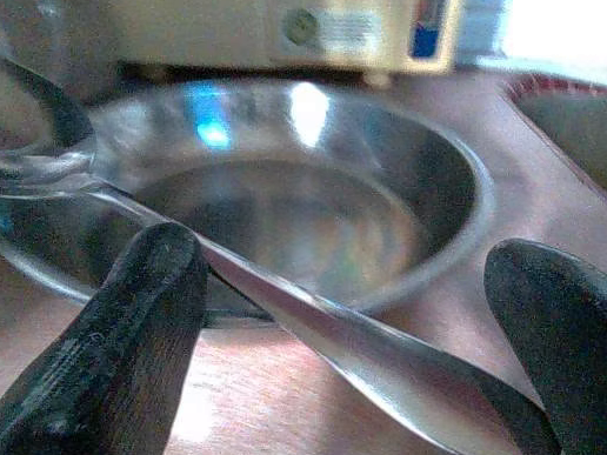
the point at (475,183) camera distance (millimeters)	169
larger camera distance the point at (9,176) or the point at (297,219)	point at (297,219)
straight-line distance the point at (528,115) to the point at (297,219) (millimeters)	298
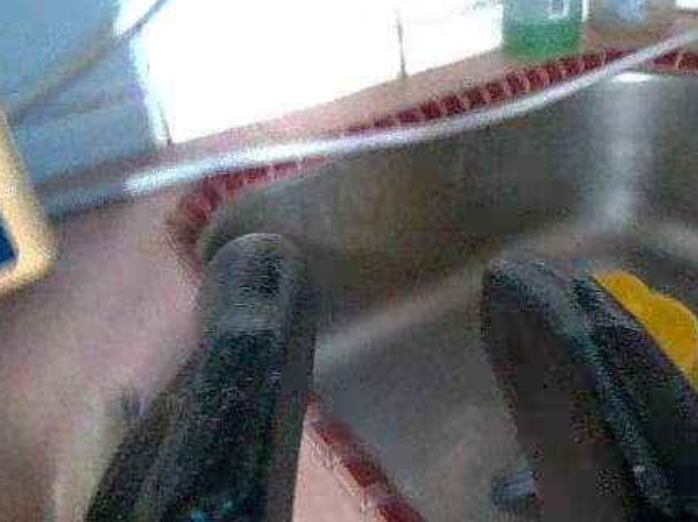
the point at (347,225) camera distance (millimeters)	433
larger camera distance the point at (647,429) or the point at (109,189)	point at (109,189)
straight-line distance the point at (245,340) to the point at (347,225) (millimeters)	363
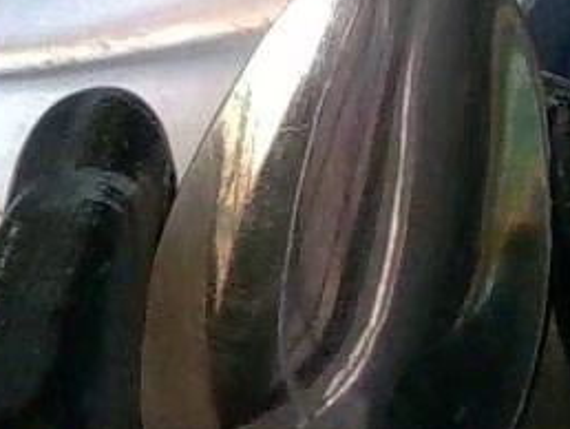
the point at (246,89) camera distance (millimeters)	85
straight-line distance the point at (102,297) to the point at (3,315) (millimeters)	7
